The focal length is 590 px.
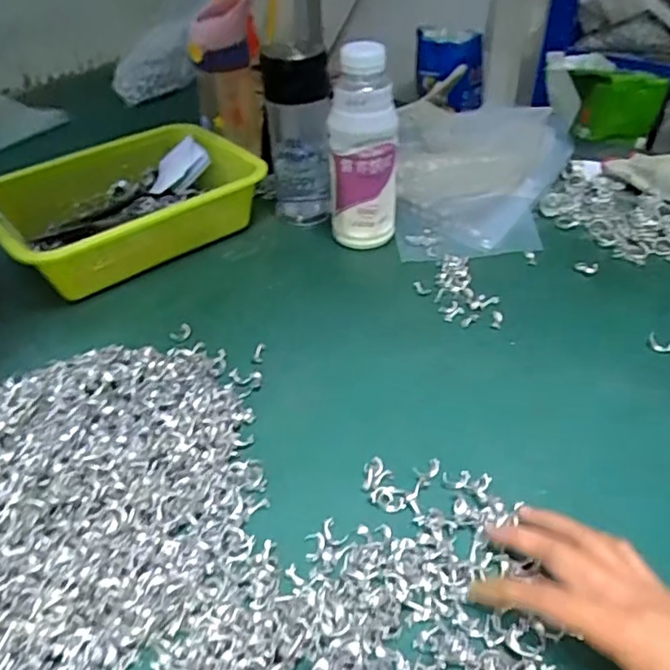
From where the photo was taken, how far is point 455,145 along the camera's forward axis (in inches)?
29.82

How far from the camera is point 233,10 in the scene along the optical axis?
0.676 meters

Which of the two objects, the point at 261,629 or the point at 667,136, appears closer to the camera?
the point at 261,629

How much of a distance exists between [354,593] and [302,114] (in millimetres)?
439

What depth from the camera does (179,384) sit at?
1.484ft

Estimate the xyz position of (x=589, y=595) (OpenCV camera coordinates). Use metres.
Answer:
(0.129, 0.133, 0.299)

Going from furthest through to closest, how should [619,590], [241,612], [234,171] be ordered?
1. [234,171]
2. [241,612]
3. [619,590]

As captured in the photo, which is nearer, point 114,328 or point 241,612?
point 241,612

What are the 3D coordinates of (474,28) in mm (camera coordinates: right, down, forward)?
(463, -1020, 1954)

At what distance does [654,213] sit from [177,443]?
0.568 metres

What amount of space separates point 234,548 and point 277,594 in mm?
42

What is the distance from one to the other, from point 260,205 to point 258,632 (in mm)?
489

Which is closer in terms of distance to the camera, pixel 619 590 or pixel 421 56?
pixel 619 590

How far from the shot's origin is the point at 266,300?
0.564 m

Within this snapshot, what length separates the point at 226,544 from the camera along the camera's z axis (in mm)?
367

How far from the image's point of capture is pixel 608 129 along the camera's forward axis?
144.6 cm

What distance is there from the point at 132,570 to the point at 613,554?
0.899 ft

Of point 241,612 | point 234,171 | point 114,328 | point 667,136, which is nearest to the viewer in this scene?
point 241,612

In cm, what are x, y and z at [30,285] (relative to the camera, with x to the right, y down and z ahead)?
(-29.9, -4.8, 57.8)

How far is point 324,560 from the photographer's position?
14.22 inches

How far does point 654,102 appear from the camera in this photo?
143.9 centimetres

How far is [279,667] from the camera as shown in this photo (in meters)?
0.306
